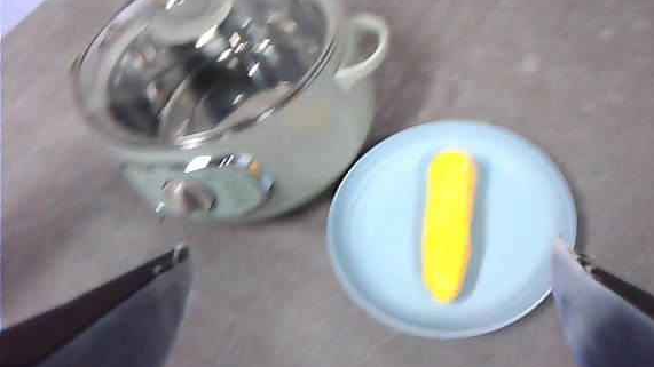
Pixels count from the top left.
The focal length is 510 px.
If the left and right halves of the photo were swapped, would the part of the plate at (525, 207) end up in the right half?
no
If I flick the knob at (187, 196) sideways toward whichever left-or-right border of the image is closest, does it go right or left?
left
